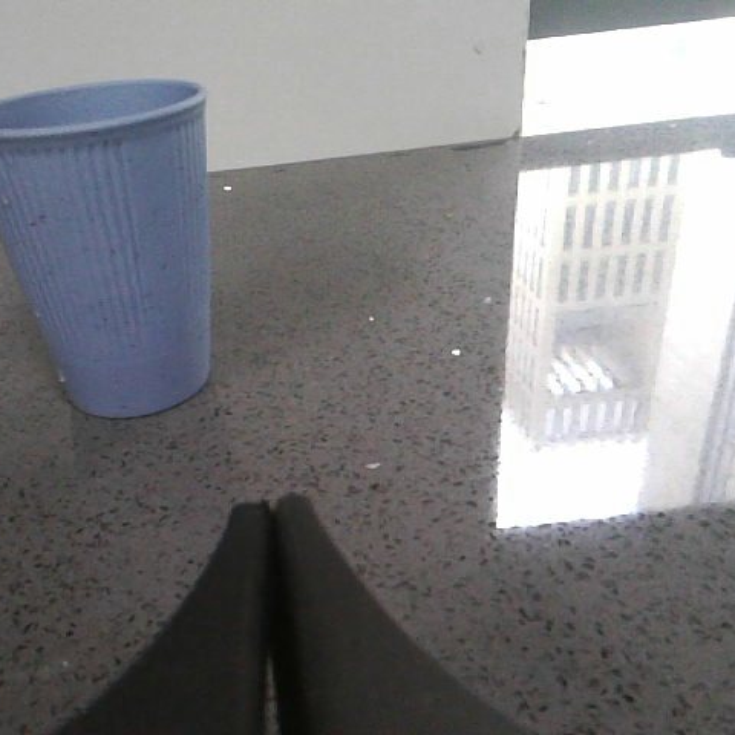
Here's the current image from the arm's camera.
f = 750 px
Ignore everything else; how wide is the pale blue ribbed cup? Answer: about 6.6 cm
Estimate the actual length of the pale blue ribbed cup. Answer: about 12.1 cm
